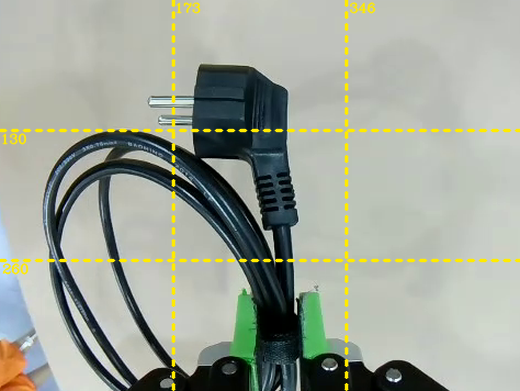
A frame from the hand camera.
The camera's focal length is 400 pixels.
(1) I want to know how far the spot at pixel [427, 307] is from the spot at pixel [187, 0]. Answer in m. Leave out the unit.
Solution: 0.304
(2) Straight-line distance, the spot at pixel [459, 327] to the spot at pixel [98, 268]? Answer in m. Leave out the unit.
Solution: 0.329
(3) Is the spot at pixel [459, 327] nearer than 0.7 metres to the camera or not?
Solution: yep
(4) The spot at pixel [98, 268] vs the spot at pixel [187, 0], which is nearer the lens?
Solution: spot at pixel [187, 0]
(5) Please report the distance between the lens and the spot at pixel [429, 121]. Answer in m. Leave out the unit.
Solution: 0.256
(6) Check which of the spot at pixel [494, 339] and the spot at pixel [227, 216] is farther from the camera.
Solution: spot at pixel [494, 339]
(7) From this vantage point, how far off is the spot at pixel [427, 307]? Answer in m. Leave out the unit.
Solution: 0.301
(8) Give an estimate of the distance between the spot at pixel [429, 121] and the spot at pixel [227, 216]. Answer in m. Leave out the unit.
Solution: 0.188
